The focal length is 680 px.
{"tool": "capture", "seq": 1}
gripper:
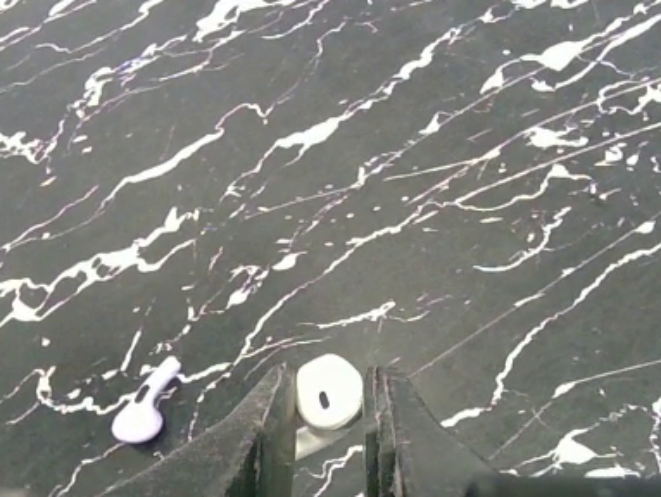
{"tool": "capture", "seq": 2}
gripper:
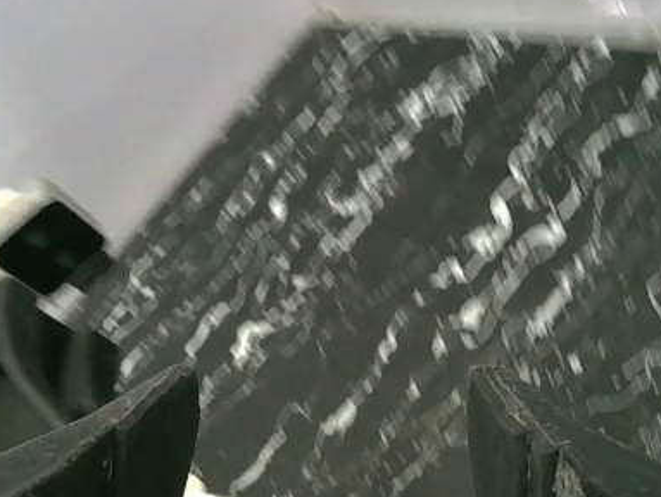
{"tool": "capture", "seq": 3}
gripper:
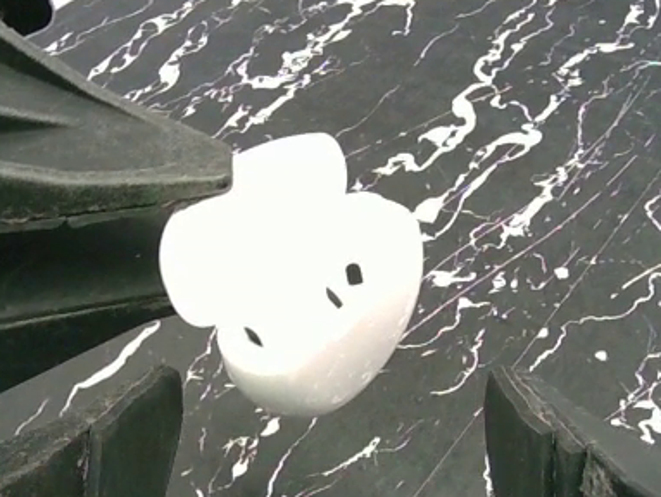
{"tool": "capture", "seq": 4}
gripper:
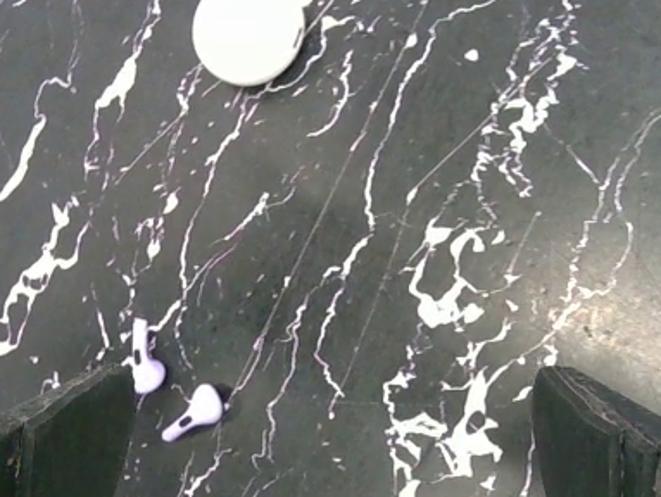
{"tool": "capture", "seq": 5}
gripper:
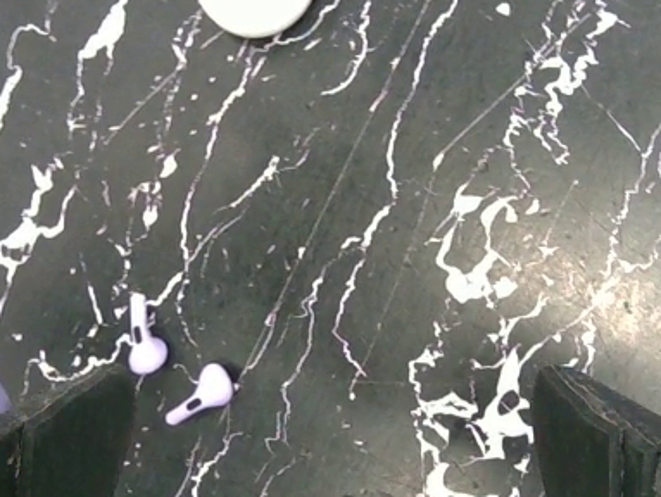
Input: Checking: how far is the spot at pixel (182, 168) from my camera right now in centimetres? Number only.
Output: 28.8
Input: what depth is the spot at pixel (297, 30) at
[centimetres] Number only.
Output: 28.0
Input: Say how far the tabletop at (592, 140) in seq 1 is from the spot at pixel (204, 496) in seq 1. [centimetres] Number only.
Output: 21.9
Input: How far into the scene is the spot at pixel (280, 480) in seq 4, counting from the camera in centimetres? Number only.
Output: 27.4
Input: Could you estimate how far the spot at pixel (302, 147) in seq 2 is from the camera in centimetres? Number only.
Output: 67.1
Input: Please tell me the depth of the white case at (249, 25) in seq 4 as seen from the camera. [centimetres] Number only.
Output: 29.9
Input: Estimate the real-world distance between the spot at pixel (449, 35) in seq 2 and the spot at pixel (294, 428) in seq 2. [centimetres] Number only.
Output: 40.3
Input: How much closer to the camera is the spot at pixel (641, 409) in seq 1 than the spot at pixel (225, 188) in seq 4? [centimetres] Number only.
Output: 12.2
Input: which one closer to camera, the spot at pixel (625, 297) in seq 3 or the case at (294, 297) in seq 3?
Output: case at (294, 297) in seq 3
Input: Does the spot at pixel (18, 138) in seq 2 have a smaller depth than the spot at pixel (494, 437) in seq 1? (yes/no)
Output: No.
